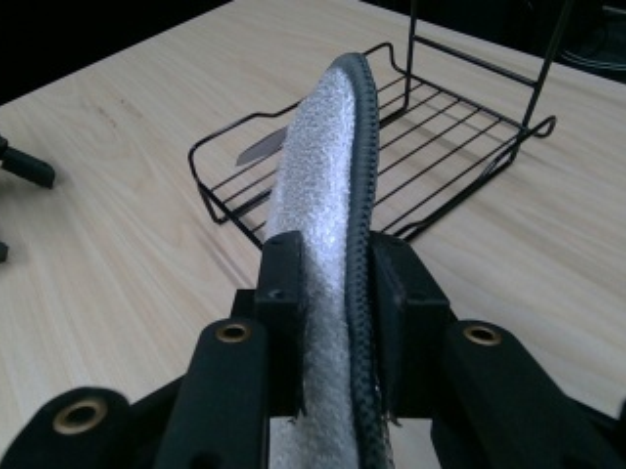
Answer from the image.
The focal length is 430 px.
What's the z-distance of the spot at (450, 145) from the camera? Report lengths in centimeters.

Roughly 33.8 cm from the viewpoint.

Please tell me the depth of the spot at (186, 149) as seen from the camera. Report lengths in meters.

I'd say 0.373 m.

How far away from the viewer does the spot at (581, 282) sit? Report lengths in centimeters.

Maybe 25.0 cm.

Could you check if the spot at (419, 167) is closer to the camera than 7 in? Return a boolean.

false

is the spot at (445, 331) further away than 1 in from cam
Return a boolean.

true

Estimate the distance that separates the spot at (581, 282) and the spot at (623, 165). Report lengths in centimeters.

About 11.2 cm apart.

